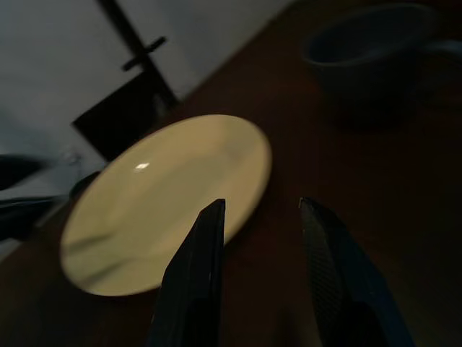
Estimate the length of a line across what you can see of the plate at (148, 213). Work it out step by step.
Actual span ≈ 20.4 cm
Edge pixels: (63, 269), (266, 138)
Span in the image = √((266 − 63)² + (269 − 138)²) = 242 px
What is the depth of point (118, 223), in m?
0.276
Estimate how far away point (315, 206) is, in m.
0.096
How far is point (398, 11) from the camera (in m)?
0.229
